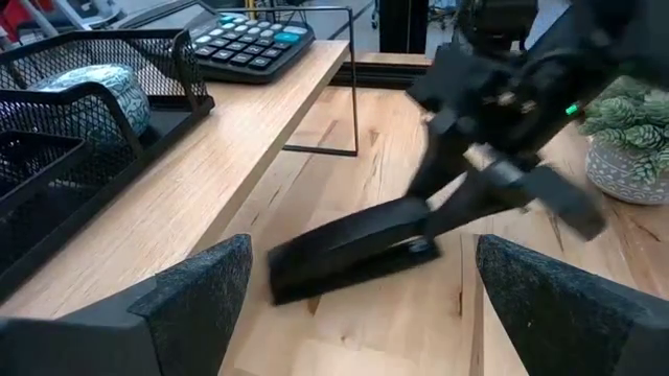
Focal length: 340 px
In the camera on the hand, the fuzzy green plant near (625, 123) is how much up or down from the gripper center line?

0.7 cm up.

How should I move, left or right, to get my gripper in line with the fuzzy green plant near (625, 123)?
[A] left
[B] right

[B] right

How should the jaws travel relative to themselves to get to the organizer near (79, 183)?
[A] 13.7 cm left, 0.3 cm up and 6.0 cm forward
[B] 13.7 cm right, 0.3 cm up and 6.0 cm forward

[A] 13.7 cm left, 0.3 cm up and 6.0 cm forward

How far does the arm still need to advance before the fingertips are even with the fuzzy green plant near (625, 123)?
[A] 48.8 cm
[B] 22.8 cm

[B] 22.8 cm

